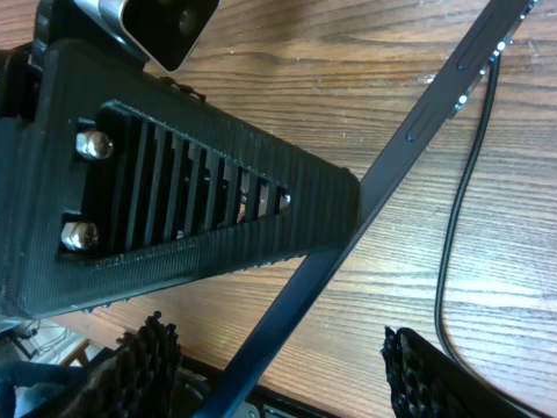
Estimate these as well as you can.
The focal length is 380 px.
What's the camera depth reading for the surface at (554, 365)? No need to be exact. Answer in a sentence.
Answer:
The surface at (554, 365) is at a depth of 258 mm.
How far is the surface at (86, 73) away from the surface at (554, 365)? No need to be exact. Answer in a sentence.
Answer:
The surface at (86, 73) and the surface at (554, 365) are 325 mm apart.
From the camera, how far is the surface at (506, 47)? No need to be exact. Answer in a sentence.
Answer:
In camera coordinates, the surface at (506, 47) has a depth of 197 mm.
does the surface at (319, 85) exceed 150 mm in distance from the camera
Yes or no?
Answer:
yes
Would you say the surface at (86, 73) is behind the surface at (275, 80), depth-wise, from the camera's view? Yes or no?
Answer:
no
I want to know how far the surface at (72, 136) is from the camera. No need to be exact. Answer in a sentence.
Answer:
Seen from the camera, the surface at (72, 136) lies at a depth of 81 mm.
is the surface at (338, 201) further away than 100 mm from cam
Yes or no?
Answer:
no
